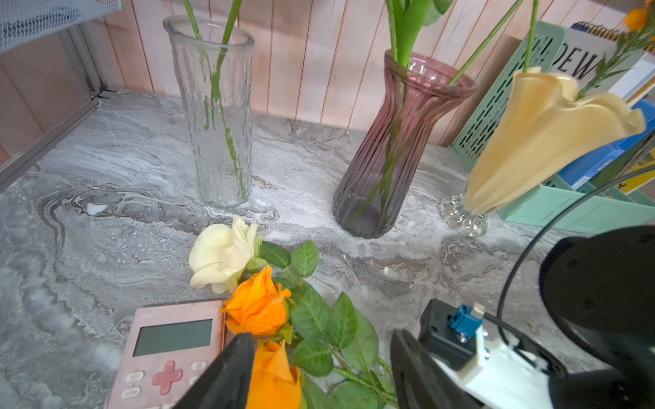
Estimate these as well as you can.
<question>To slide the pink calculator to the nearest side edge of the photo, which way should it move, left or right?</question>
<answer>left</answer>
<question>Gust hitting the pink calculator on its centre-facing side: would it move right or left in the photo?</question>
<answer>left</answer>
